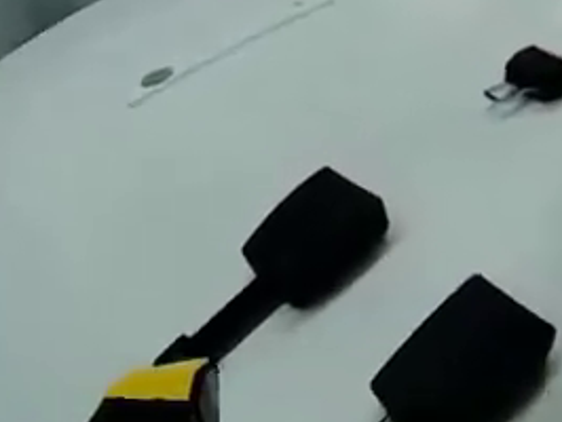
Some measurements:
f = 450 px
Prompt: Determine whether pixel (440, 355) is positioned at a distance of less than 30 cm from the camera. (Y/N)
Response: Y

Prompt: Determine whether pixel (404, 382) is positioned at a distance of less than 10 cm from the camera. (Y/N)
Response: N

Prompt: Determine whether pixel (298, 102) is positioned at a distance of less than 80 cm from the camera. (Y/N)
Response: Y

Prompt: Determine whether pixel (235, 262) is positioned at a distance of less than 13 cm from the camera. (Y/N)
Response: N

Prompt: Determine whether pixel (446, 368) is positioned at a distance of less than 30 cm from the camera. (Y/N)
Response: Y

